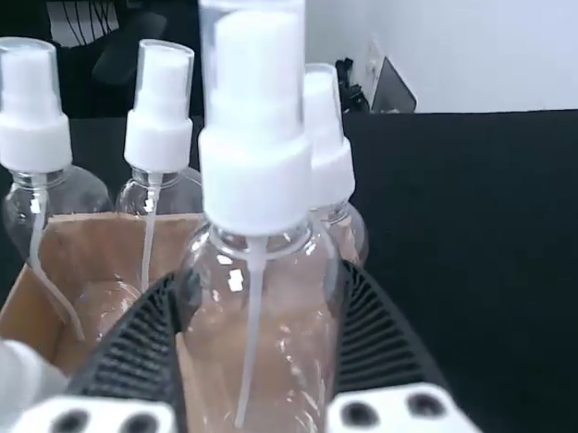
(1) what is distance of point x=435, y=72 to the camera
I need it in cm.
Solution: About 95.3 centimetres.
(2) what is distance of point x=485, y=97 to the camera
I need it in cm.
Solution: About 78.4 centimetres.
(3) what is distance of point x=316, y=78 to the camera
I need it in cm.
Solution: About 12.7 centimetres.
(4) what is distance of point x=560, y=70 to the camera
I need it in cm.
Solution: About 61.4 centimetres.
